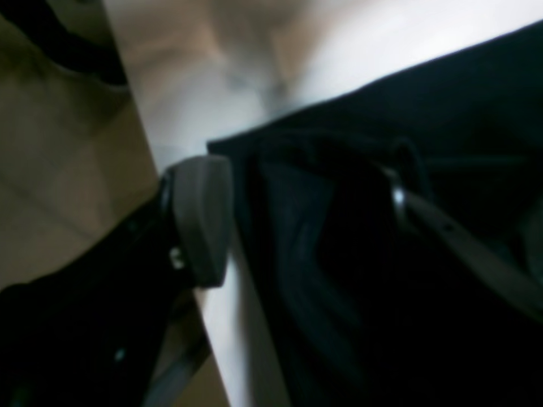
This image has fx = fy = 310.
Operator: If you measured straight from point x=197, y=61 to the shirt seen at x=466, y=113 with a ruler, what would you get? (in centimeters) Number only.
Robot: 13.0
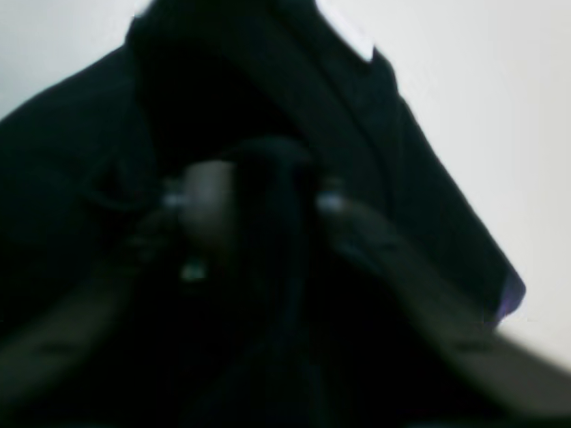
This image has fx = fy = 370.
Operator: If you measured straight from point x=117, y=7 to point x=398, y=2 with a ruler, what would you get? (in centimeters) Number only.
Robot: 18.1
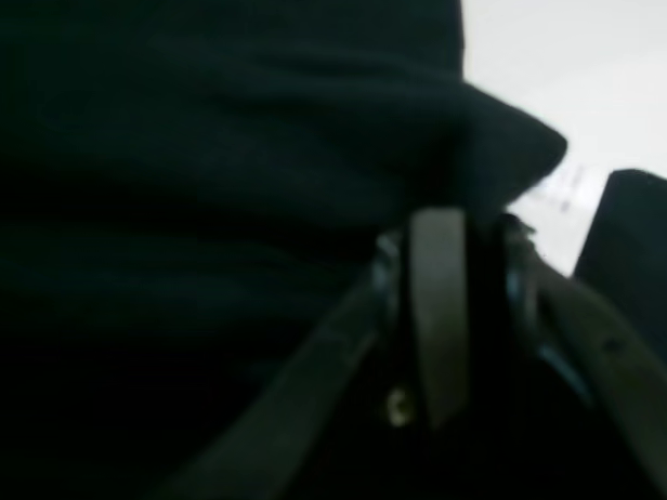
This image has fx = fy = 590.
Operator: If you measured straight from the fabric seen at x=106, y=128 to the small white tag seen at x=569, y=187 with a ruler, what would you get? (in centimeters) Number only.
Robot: 11.1
